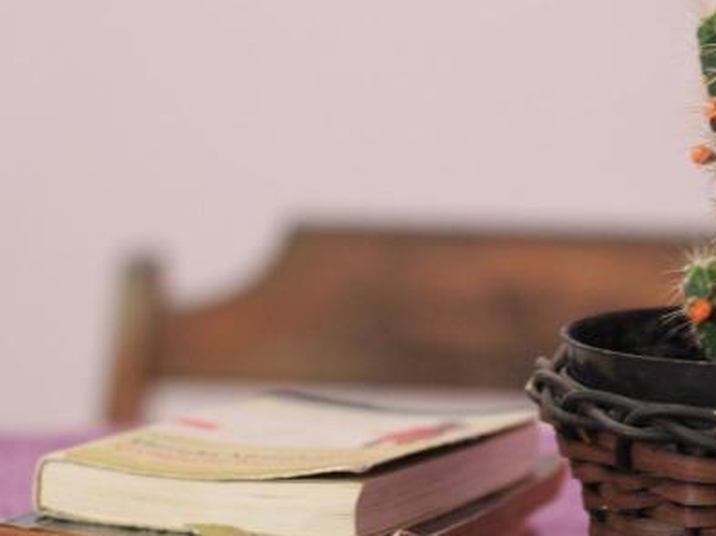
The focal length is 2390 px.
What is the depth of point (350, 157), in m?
2.072
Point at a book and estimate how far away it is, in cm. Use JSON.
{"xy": [286, 469], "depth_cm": 78.8}
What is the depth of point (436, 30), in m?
2.061
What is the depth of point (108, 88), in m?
2.094
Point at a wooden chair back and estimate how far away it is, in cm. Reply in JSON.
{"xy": [385, 307], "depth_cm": 149.6}
